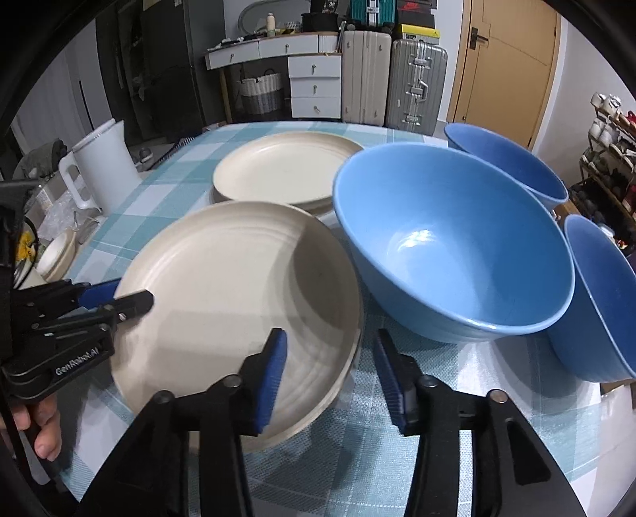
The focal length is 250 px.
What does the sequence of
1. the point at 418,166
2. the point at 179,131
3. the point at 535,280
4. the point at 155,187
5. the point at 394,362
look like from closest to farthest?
the point at 394,362 → the point at 535,280 → the point at 418,166 → the point at 155,187 → the point at 179,131

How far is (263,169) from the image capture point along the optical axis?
0.350 m

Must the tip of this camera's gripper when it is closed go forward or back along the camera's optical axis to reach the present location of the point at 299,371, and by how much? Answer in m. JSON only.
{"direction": "forward", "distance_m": 0.041}

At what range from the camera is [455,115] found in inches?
81.43

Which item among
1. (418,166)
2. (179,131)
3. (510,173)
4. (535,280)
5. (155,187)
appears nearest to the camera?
(535,280)

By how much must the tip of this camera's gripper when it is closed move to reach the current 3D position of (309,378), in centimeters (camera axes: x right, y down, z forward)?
(-1.6, 3.9, 3.7)

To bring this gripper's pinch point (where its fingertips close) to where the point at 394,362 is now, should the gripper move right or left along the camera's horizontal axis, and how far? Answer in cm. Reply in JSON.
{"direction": "right", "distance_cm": 2.5}

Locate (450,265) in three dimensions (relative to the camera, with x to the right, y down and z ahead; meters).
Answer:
(0.129, -0.010, 0.237)

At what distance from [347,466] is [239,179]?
0.380 m

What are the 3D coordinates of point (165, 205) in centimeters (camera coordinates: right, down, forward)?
(-26.3, -11.1, 31.5)

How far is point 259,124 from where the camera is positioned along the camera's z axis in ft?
1.634

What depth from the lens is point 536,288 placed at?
5.90 inches

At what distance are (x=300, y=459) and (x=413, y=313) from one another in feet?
0.441

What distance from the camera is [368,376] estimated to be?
179 mm

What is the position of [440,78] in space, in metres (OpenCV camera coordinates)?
(0.874, -1.535, 1.290)

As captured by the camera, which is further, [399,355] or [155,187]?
[155,187]

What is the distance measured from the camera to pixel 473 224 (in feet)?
0.753

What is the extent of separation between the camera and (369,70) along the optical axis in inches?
54.54

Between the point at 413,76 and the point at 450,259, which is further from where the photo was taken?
the point at 413,76

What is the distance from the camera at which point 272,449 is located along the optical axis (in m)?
0.144

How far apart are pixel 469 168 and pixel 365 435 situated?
0.266 m

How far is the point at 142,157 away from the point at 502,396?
9.715ft

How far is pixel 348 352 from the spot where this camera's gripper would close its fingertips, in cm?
4.0

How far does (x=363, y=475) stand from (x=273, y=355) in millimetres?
129

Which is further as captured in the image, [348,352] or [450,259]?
[450,259]

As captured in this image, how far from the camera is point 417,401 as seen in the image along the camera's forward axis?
71 mm

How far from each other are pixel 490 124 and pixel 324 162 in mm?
3001
